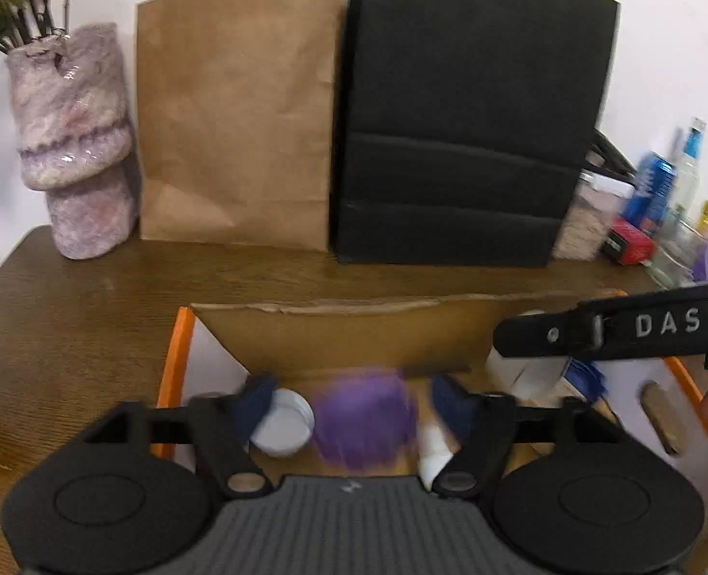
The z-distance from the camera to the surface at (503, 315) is 0.236 m.
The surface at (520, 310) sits 0.236 m from the camera.
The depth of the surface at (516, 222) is 0.348 m.
